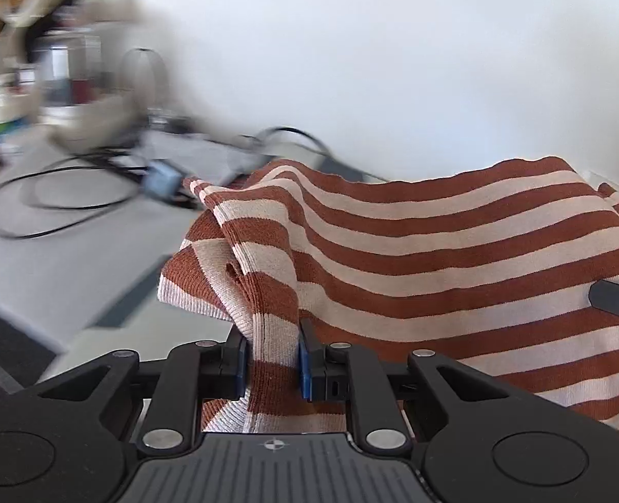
camera proximity the point at (x=17, y=53) vs the point at (x=34, y=328):
the point at (x=34, y=328)
the point at (x=242, y=325) camera distance:
12.3 cm
which nearer the point at (x=170, y=373) or the point at (x=94, y=266):
the point at (x=170, y=373)
farther from viewpoint the point at (x=193, y=439) vs the point at (x=177, y=217):
the point at (x=177, y=217)
distance from the point at (x=177, y=217) to the point at (x=242, y=325):
39.9 cm
